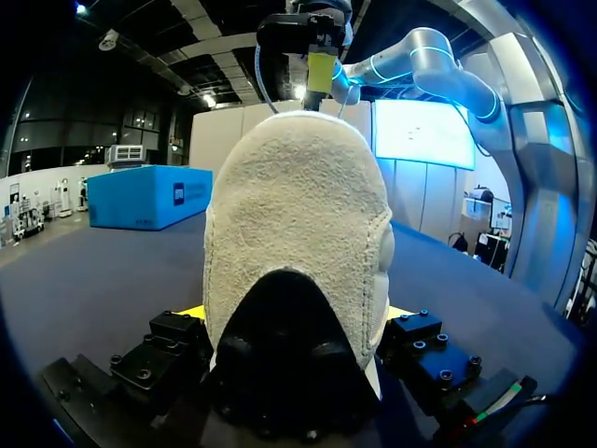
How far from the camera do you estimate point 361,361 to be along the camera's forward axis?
0.05m

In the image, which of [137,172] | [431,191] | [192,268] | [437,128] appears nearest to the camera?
[192,268]

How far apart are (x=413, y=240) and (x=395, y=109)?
6.041ft

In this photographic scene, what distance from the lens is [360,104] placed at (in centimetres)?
180.6

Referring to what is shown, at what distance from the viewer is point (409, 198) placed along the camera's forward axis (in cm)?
211.7

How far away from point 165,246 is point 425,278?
38.8 cm

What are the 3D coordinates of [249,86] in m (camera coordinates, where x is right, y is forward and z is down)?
(-1.291, 4.252, -3.878)

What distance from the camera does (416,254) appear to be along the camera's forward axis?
0.977ft

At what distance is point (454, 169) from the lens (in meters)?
1.46

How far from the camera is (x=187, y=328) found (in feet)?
0.20

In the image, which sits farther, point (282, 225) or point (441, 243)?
point (441, 243)

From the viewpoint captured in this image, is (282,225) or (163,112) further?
(163,112)

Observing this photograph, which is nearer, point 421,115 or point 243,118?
point 421,115

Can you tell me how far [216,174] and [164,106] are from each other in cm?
486.4

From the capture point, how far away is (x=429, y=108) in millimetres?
1326

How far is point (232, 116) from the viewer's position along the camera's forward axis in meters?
2.20

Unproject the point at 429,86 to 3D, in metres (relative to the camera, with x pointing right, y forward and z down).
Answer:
(0.310, 0.290, -0.332)

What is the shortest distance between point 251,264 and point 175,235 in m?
0.36

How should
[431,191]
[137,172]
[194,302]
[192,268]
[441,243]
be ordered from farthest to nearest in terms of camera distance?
[431,191]
[441,243]
[137,172]
[192,268]
[194,302]

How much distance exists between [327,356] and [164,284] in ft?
0.64

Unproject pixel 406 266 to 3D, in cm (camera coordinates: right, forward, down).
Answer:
(15.6, 24.8, 5.4)

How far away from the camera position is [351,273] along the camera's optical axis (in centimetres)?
5.2

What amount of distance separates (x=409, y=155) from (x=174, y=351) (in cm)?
204.1
